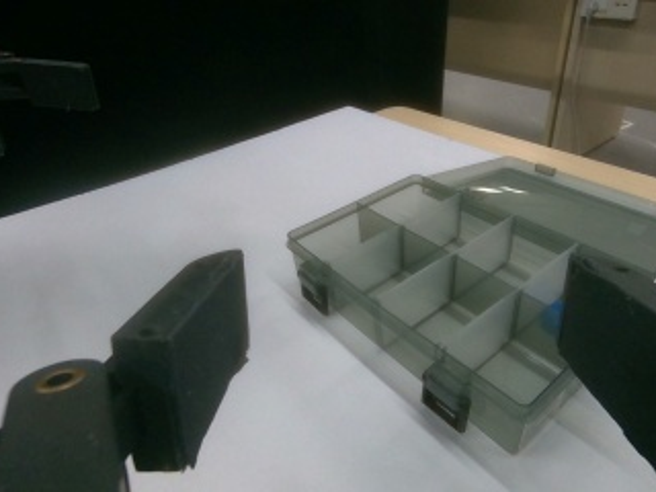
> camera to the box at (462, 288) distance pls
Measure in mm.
279 mm
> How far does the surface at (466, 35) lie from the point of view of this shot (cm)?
199.4 cm
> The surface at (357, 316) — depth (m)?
0.276 m
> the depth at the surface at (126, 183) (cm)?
51.6 cm
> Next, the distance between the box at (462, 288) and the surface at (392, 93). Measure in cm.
111.6 cm
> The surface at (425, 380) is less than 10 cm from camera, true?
nope
